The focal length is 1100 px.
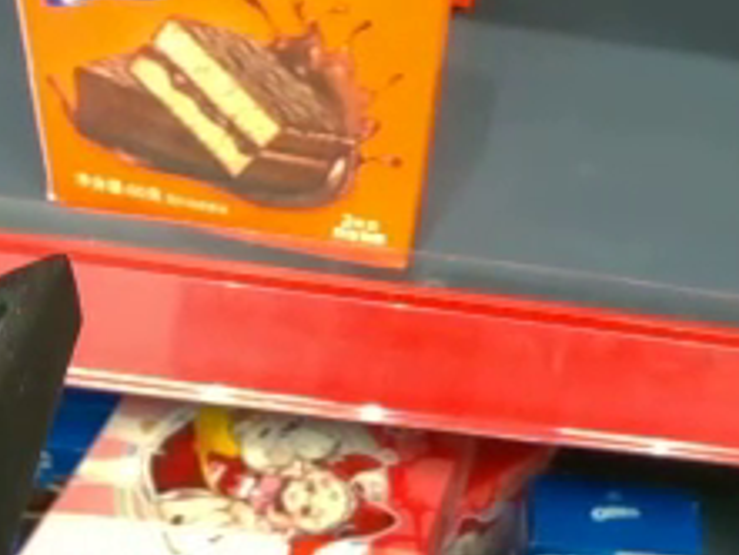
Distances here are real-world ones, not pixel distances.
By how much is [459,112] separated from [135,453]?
0.216m

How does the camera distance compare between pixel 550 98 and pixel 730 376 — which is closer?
pixel 730 376

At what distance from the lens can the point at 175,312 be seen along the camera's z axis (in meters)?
0.303

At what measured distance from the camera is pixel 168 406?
19.27 inches

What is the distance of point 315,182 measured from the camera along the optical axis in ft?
0.929

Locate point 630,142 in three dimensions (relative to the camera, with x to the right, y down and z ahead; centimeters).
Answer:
(8.3, -4.2, 34.8)

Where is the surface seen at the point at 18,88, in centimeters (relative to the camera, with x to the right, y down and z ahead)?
(-10.5, -5.6, 33.8)

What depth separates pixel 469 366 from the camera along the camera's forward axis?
0.306 meters

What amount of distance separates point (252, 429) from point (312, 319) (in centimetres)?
19.2

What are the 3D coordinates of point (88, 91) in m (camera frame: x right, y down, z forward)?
(-0.069, -0.045, 0.277)

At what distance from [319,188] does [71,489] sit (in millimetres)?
233

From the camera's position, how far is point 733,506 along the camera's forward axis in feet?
2.387

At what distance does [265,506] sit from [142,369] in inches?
6.09

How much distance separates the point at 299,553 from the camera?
436 millimetres

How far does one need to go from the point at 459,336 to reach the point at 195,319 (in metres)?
0.073

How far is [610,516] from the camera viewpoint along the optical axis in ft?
1.842

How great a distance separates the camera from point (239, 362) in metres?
0.310

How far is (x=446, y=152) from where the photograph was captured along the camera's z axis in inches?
13.17

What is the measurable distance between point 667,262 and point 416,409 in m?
0.083
